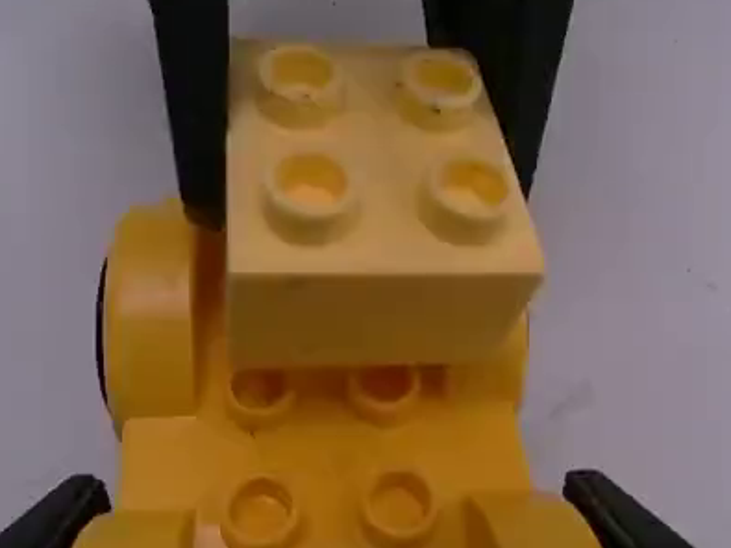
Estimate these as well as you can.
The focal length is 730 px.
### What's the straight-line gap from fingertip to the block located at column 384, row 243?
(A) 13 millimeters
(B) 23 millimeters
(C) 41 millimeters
(C) 41 millimeters

